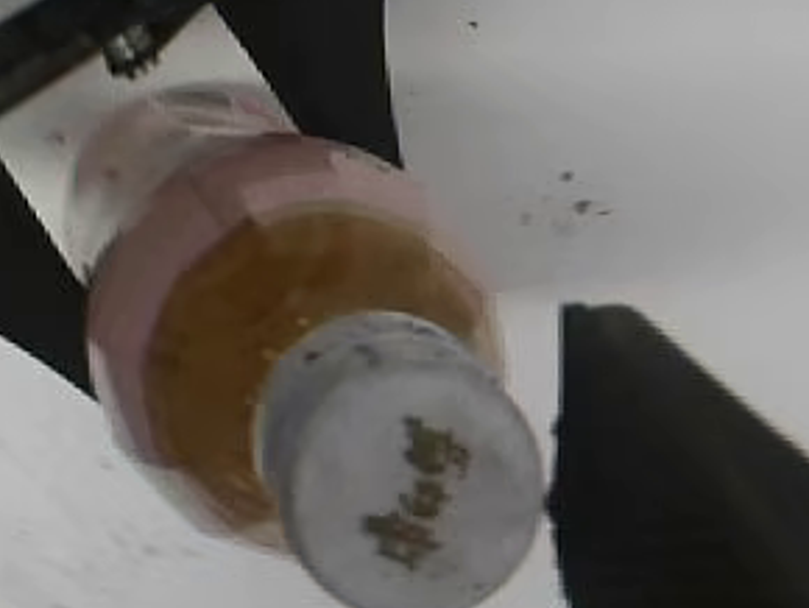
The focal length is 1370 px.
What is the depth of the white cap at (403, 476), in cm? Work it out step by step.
Actual size ≈ 3.4 cm
Endpoints: (309, 339), (487, 599)
Size in the image = √((487 - 309)² + (599 - 339)²) = 315 px
Distance = focal length · actual size / size in the image = 1370 · 3.4 / 315 = 14.8 cm
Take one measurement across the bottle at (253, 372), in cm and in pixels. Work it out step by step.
Actual size ≈ 5.6 cm
Endpoints: (115, 418), (483, 296)
Size in the image = √((483 - 115)² + (418 - 296)²) = 388 px
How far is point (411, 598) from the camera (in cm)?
14.9
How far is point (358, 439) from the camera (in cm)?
14.6
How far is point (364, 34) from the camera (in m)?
0.241
